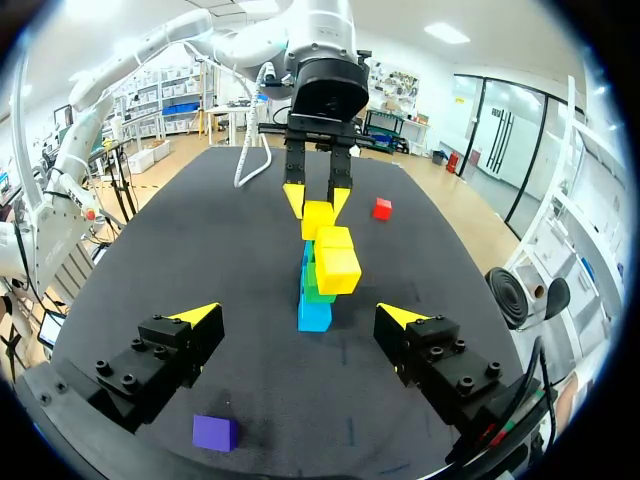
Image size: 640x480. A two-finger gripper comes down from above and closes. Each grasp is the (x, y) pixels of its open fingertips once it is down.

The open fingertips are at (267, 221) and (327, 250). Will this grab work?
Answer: No

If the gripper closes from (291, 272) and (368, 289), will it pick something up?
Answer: Yes

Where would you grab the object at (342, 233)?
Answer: [[287, 261], [361, 255]]

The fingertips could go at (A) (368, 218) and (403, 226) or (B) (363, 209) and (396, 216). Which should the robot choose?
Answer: B

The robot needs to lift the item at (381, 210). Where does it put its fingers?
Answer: [[368, 208], [393, 216]]

